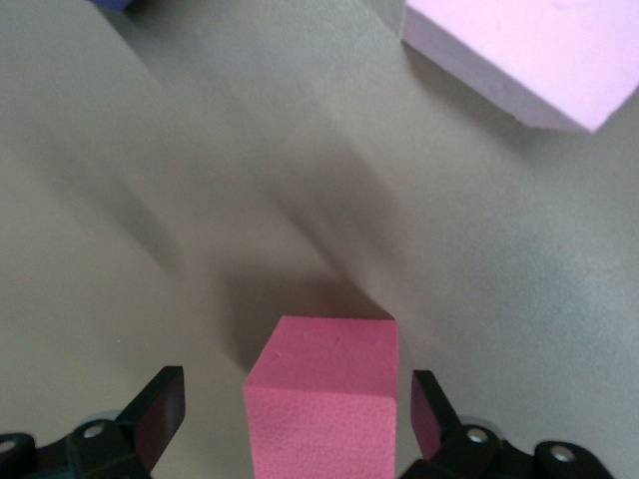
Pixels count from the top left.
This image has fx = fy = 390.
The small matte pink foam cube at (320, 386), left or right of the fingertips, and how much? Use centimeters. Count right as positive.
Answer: 1.0
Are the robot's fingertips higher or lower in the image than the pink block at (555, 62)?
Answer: lower
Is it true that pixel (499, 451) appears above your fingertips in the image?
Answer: no
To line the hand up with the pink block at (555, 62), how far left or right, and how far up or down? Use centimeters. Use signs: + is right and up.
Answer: (7.1, 11.5)
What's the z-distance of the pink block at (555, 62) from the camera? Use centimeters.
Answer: 9.9
